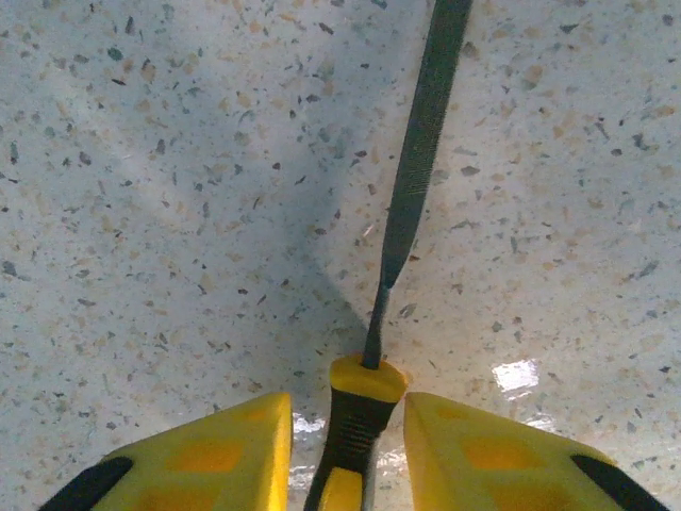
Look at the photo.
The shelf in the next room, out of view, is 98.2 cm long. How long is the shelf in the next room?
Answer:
98.2 cm
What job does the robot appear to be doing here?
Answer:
Picking up or putting down a file
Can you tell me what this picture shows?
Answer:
Two yellow gripper fingers are on either side of the black and yellow handle of a metal file, above a pale speckled surface.
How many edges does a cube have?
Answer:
12 edges
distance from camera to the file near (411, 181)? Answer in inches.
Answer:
about 3.6 in
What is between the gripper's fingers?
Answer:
The black and yellow handle of a file
